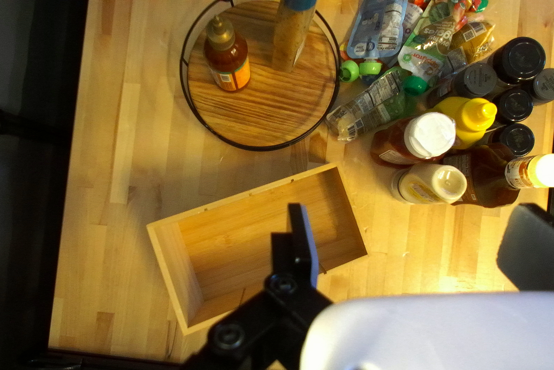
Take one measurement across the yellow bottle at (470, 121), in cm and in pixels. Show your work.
Actual size ≈ 6.3 cm
Edge pixels: (453, 96), (481, 137)
Apparent size = √((481 - 453)² + (137 - 96)²) = 50 px
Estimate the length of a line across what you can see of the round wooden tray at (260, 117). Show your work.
Actual size ≈ 24.1 cm
Edge pixels: (180, 75), (337, 75)
Apparent size = 337 - 180 = 157 px
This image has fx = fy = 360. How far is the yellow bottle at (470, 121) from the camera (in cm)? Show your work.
Distance from the camera = focal length · actual size / apparent size = 360 · 6.3 / 50 = 45.4 cm
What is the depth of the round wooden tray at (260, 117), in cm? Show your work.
Distance from the camera = focal length · actual size / apparent size = 360 · 24.1 / 157 = 55.3 cm
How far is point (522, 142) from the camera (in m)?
0.461
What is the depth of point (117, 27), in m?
0.583
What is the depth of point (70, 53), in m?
0.782
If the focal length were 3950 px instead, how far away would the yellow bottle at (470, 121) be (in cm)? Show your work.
Distance from the camera = focal length · actual size / apparent size = 3950 · 6.3 / 50 = 497.7 cm
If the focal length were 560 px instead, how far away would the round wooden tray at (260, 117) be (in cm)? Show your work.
Distance from the camera = focal length · actual size / apparent size = 560 · 24.1 / 157 = 86.0 cm
